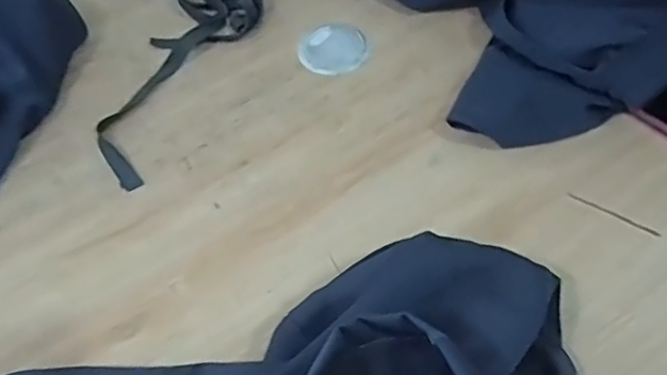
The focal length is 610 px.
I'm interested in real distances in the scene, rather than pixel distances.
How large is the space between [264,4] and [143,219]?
0.259 m

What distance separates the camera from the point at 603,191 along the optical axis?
1.519 ft

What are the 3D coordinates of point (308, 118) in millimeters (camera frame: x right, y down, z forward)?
(-22, -59, 530)

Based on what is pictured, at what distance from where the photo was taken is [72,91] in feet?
1.859

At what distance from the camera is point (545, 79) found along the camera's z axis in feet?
1.620

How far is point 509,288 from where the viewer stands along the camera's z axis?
370mm

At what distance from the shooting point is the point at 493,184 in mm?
476

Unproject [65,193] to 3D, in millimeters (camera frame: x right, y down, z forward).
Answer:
(-223, 5, 510)

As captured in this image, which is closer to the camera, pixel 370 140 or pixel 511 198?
pixel 511 198

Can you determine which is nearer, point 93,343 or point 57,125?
point 93,343

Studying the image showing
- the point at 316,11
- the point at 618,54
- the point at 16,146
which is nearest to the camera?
the point at 618,54

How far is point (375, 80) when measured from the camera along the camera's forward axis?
0.553m

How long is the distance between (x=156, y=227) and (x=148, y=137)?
0.292 feet

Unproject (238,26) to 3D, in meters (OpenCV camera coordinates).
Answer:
(-0.092, -0.156, 0.594)

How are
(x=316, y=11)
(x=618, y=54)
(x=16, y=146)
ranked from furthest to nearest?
(x=316, y=11), (x=16, y=146), (x=618, y=54)

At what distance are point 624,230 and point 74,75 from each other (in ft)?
1.621

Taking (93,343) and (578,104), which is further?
(578,104)

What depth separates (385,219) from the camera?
18.58 inches

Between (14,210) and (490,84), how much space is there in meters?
0.406

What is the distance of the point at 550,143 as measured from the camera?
487 mm

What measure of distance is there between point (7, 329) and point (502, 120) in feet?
1.334

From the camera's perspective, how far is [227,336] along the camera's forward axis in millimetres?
430

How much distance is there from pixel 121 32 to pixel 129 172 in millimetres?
170
